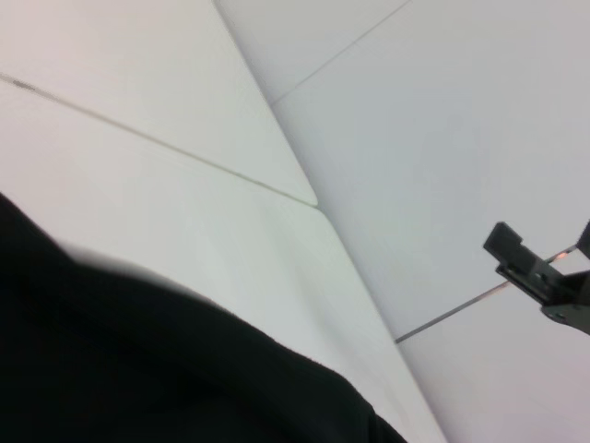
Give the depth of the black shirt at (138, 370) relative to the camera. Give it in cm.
Somewhere near 27.1 centimeters.
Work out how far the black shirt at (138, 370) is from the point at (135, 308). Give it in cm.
Straight line: 3.1 centimeters.
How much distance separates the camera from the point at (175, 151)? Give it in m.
Maybe 0.454 meters.
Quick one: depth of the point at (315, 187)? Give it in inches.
About 29.5 inches.
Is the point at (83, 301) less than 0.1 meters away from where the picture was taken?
no
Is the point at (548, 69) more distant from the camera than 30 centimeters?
yes
